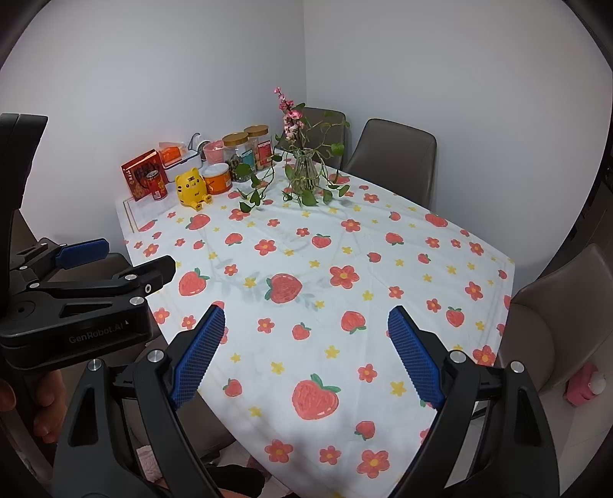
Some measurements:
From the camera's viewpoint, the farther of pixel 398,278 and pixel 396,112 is pixel 396,112.
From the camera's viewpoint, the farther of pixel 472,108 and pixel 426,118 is pixel 426,118.
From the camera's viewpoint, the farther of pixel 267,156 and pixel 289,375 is pixel 267,156.
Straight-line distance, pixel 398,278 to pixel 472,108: 89 cm.
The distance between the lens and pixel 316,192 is 77 cm.
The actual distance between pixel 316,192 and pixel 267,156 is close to 28 cm.
